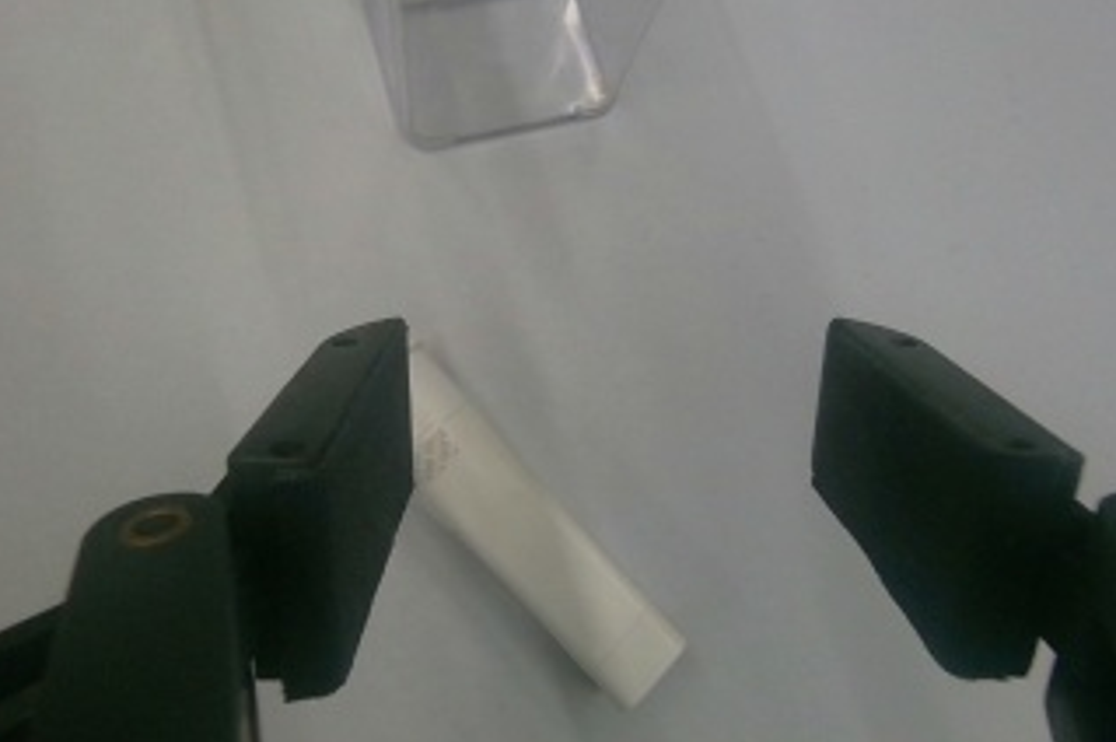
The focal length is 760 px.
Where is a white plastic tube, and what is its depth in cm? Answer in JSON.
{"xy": [481, 491], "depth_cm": 15.5}
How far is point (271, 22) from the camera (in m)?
0.197
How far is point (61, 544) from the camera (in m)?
0.160
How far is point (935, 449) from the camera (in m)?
0.076
